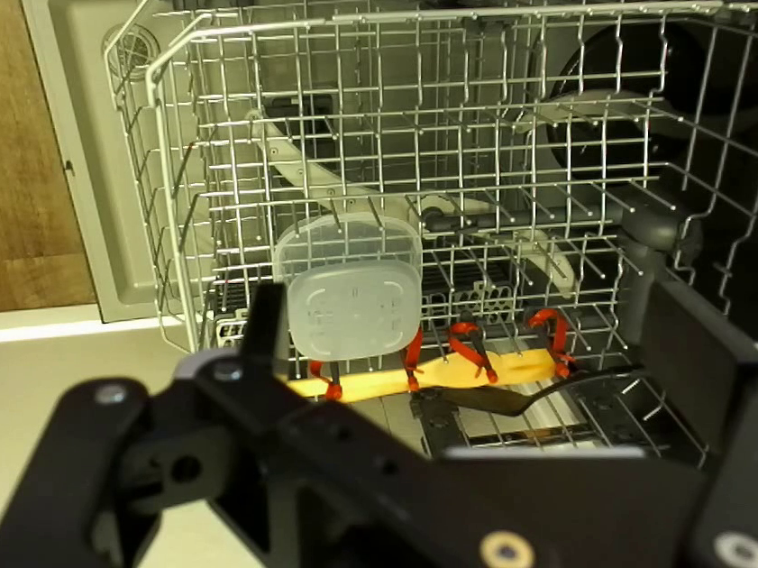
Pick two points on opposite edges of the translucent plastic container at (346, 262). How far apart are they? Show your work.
Physical size ≈ 15.6 cm
Edge pixels: (347, 214), (347, 359)
Size in pixels = 359 − 214 = 145 px
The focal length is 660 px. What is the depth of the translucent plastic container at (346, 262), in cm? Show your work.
Depth = focal length × physical size ÷ size in pixels = 660 × 15.6 ÷ 145 = 71.0 cm
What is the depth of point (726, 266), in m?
0.633
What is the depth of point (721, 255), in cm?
65.5
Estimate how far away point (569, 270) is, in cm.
80.5
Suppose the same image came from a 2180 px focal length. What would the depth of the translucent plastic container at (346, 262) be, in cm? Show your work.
Depth = focal length × physical size ÷ size in pixels = 2180 × 15.6 ÷ 145 = 234.5 cm
